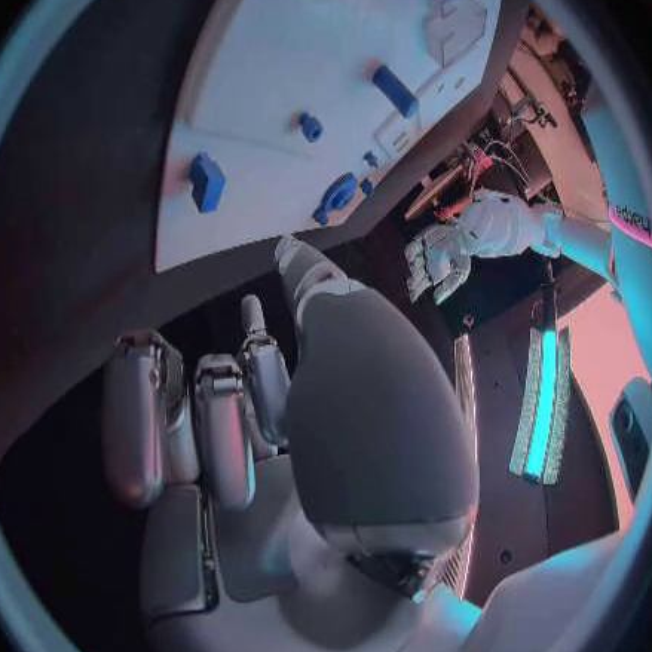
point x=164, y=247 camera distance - 12 cm.
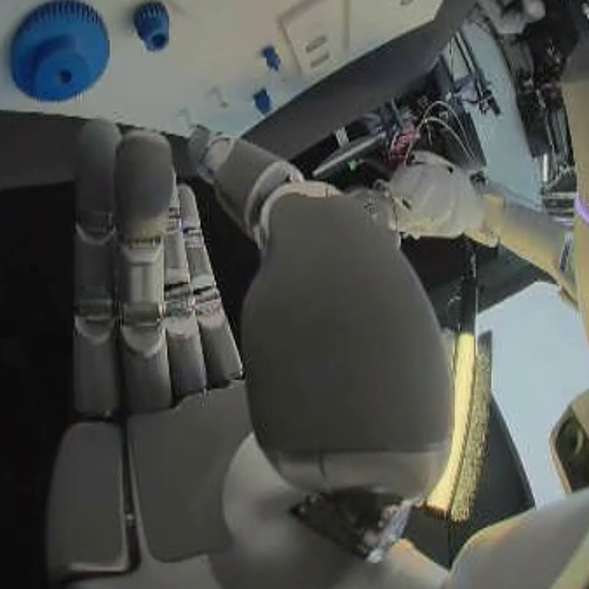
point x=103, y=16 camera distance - 6 cm.
